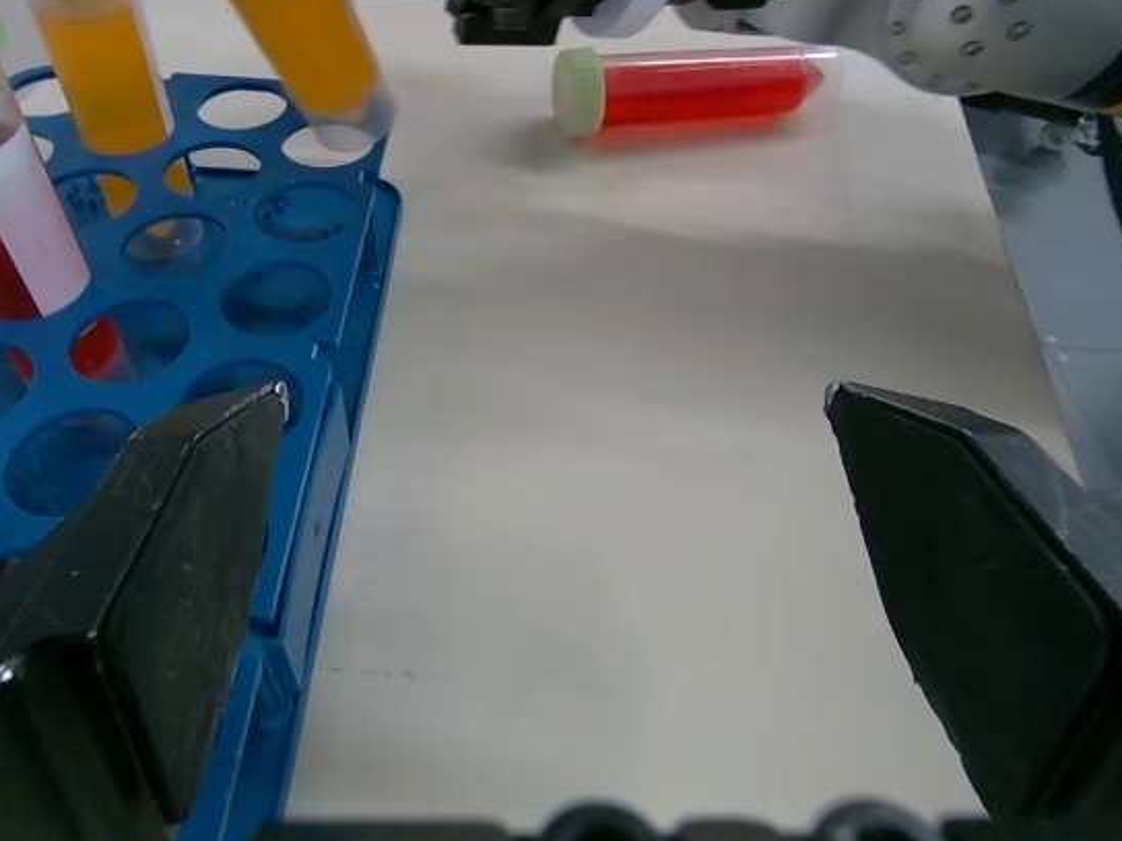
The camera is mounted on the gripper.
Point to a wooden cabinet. Wooden cabinet not visible.
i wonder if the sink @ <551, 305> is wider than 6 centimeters Sink not found.
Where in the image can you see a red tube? <700, 89>
